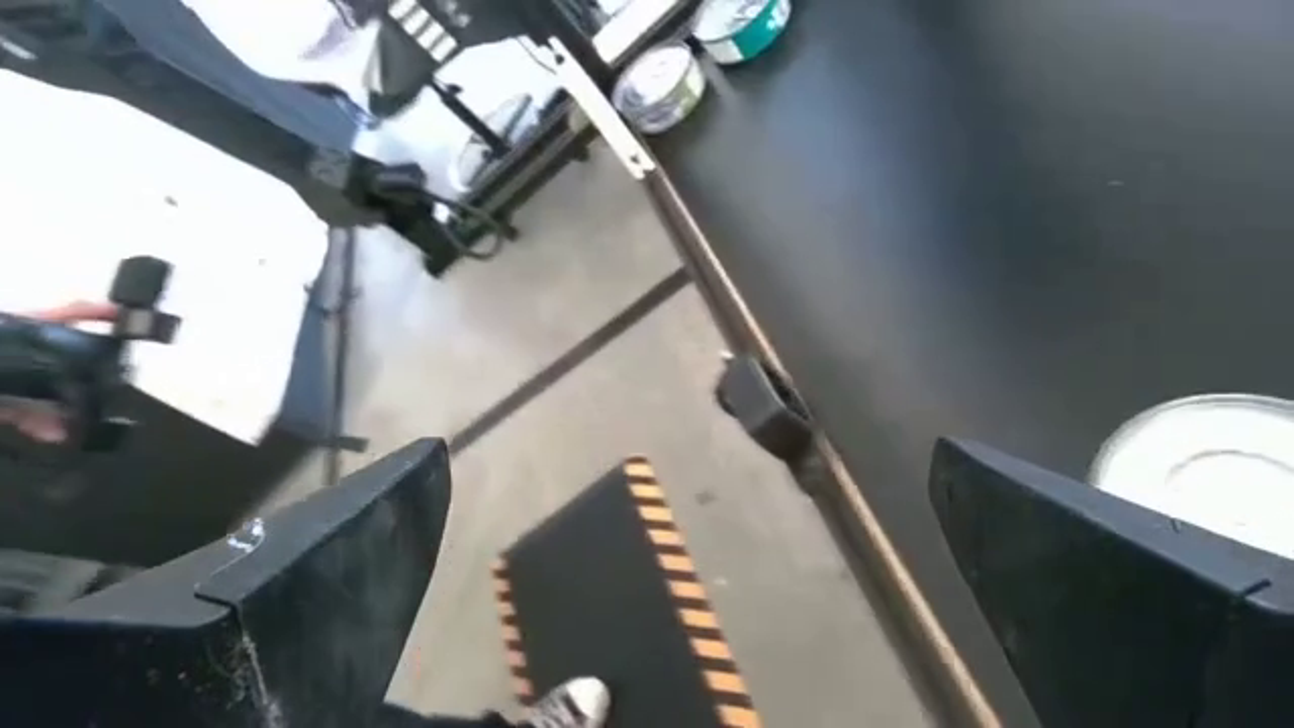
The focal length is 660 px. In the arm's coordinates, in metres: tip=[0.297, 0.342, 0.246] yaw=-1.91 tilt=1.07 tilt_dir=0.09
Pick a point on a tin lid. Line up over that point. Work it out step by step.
Tin lid: pixel (1197, 458)
Where the gripper would land: (1027, 657)
Offset right in the picture ~ 0.081 m
Offset up in the picture ~ 0.058 m
Picture right, in the arm's axes = (cos(yaw), sin(yaw)) = (cos(-1.91), sin(-1.91)) = (-0.333, -0.943)
Picture up, in the arm's axes = (-sin(yaw), cos(yaw)) = (0.943, -0.333)
Move = offset right * picture right + offset up * picture up = 0.081 * (-0.333, -0.943) + 0.058 * (0.943, -0.333) = (0.028, -0.096) m
Goal = tip + move = (0.297, 0.342) + (0.028, -0.096) = (0.325, 0.246) m
Distance to move = sqrt(0.028**2 + (-0.096)**2) = 0.100 m
Lined up already (within 0.02 m)? 0.100 >= 0.02, so no
